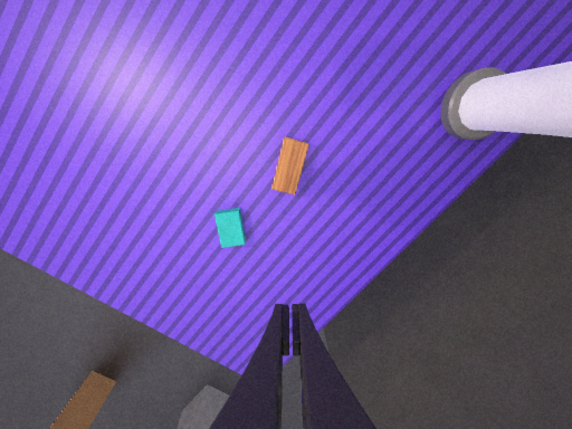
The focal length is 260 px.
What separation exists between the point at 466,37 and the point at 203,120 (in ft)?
1.182

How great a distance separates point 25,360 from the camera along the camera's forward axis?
62.14 inches

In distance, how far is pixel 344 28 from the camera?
326mm

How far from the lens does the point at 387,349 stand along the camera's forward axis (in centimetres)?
65.1

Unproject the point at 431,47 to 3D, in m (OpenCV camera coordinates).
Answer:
(0.190, -0.217, 0.338)

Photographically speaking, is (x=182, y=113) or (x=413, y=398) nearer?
(x=182, y=113)

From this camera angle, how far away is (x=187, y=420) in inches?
63.97

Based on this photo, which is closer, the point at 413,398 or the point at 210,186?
the point at 210,186

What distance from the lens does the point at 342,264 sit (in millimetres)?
439

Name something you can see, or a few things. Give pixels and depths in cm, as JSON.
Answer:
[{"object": "block", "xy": [289, 165], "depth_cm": 36.0}]

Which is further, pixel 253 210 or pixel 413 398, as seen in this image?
pixel 413 398

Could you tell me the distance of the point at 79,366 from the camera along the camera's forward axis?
5.307ft

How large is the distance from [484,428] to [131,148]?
696 mm

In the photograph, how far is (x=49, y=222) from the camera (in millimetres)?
389

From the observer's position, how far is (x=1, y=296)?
142.6 cm

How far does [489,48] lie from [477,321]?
1.592ft

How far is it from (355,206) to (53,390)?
2.346 meters

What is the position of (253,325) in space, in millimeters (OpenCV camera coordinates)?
(-60, 203, 473)
